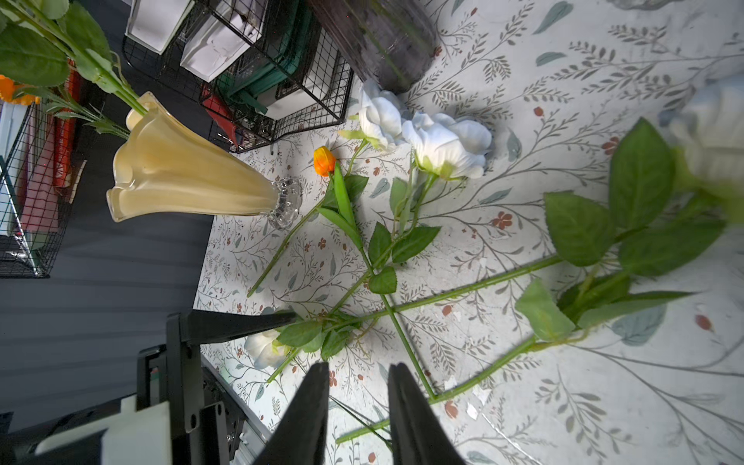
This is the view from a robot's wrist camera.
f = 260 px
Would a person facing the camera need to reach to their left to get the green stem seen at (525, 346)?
yes

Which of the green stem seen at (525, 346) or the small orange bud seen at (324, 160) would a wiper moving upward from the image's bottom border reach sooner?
the green stem

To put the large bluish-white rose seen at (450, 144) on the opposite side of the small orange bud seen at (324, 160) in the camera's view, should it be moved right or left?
left

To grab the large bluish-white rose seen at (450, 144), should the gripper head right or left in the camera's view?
right

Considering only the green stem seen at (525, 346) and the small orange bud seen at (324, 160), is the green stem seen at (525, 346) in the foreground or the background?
the foreground

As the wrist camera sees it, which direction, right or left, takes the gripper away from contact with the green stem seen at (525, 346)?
left

